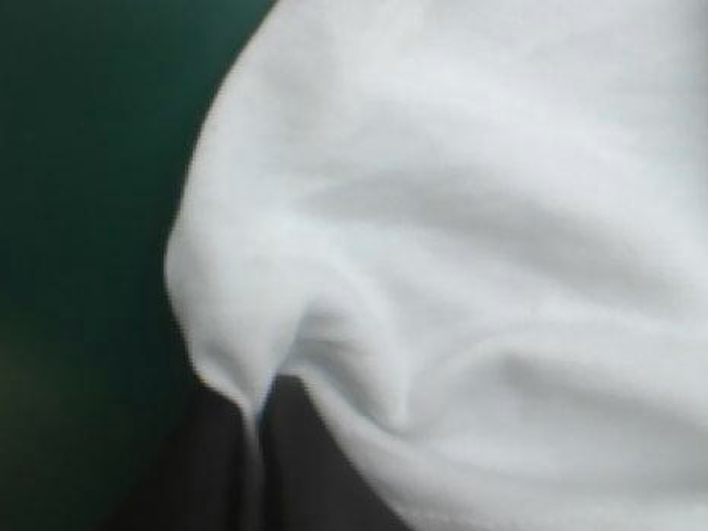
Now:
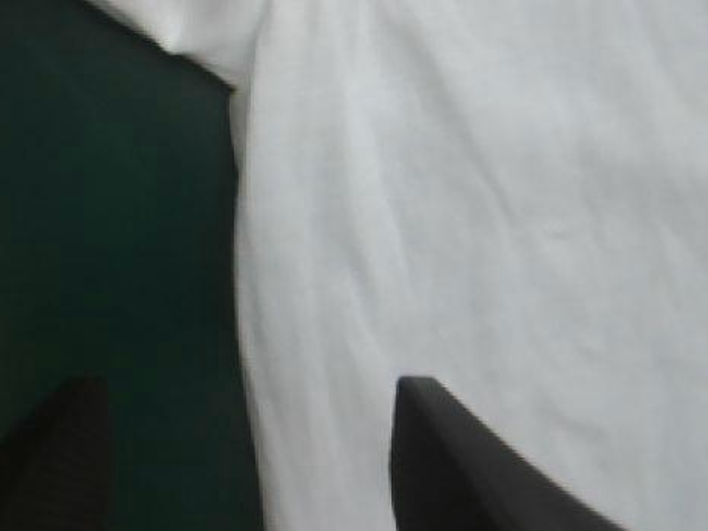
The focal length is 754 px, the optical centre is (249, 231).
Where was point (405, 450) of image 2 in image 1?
on the gripper
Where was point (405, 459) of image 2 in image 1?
on the gripper
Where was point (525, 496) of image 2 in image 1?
on the gripper
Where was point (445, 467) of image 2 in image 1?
on the gripper
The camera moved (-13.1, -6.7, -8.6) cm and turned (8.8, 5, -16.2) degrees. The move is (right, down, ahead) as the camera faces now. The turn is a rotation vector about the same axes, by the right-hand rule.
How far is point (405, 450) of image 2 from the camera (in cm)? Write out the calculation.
Match in image 1: it moves with the camera, so can't triangulate
Estimated depth ≈ 11.0 cm
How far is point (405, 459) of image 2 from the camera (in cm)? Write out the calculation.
Match in image 1: it moves with the camera, so can't triangulate
Estimated depth ≈ 11.0 cm
